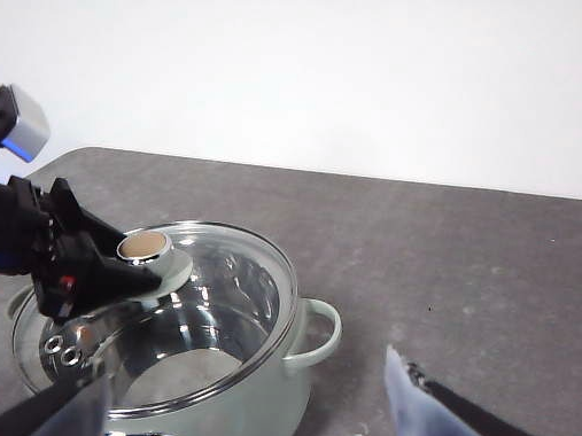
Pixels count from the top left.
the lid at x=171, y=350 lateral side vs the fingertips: left
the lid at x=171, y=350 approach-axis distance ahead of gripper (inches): 13.9
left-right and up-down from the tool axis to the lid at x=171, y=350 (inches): 3.2 left / 7.7 down
